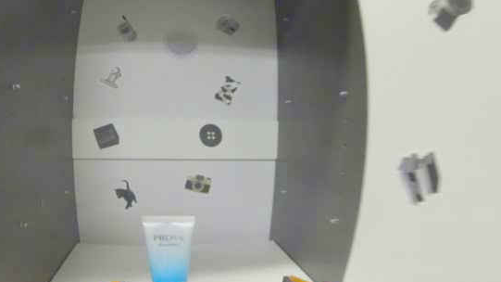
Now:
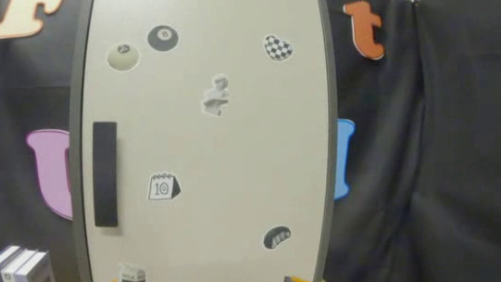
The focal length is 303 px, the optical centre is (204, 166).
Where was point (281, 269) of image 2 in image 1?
out of view
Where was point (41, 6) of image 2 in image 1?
out of view
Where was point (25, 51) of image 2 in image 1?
out of view
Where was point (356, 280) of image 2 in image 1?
out of view
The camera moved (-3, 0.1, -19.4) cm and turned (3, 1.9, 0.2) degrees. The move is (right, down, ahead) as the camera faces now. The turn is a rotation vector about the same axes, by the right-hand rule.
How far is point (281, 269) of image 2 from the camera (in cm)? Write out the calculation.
In image 1: out of view, so can't triangulate
Depth by eye: about 46.3 cm
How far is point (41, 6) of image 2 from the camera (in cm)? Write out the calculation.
In image 1: out of view, so can't triangulate
Depth by eye: about 74.8 cm
